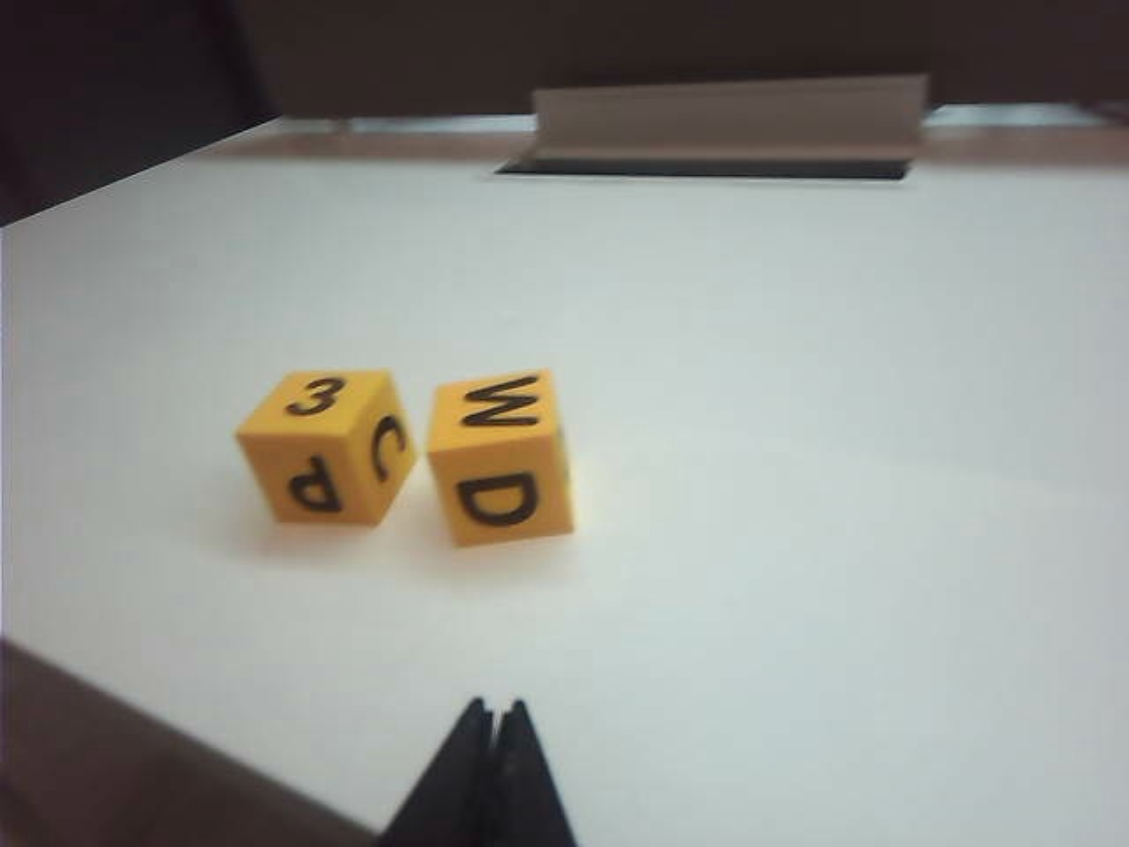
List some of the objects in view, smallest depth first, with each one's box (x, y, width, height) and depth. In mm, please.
1. yellow letter cube: [429, 371, 144, 174]; 298 mm
2. yellow letter cube: [236, 371, 180, 153]; 311 mm

